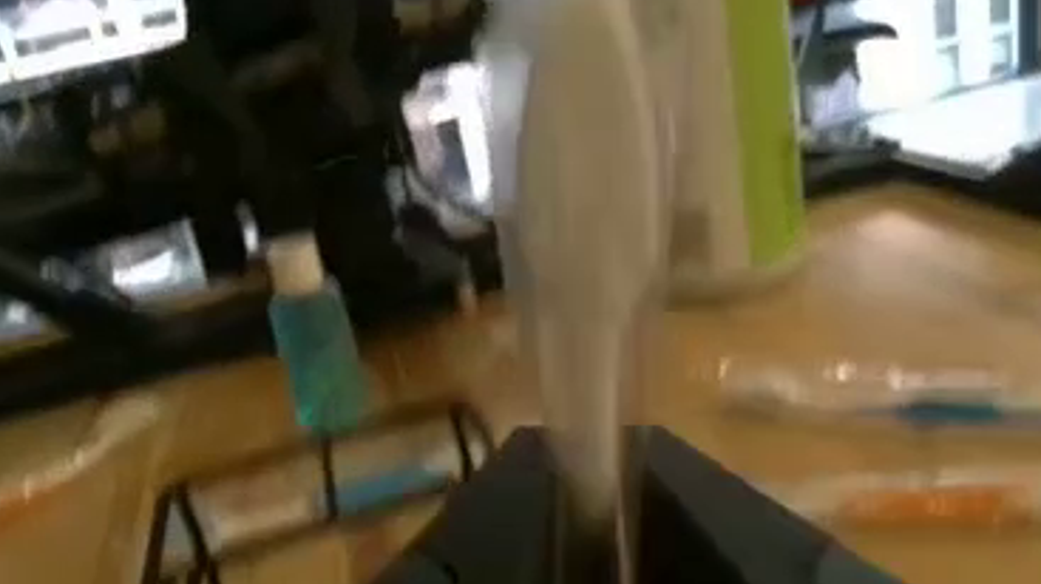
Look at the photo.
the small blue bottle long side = 98 millimetres
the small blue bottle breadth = 36 millimetres
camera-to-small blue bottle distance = 435 millimetres
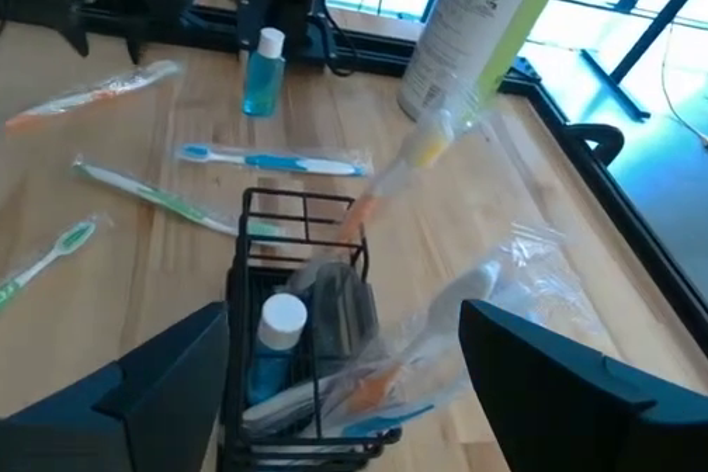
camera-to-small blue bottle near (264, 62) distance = 448 millimetres
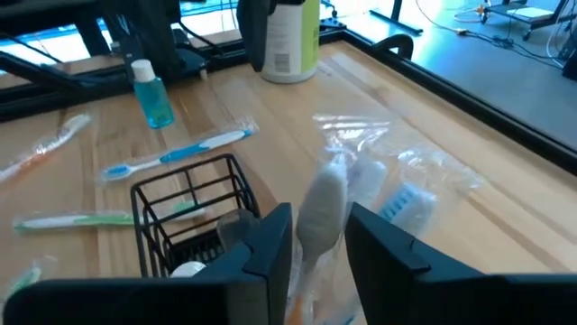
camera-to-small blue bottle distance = 373 millimetres
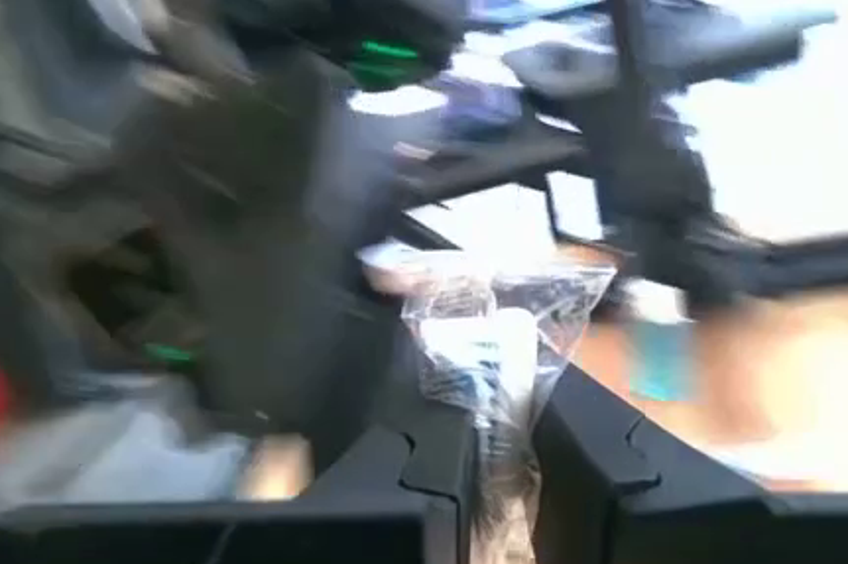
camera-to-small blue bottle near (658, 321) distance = 457 millimetres
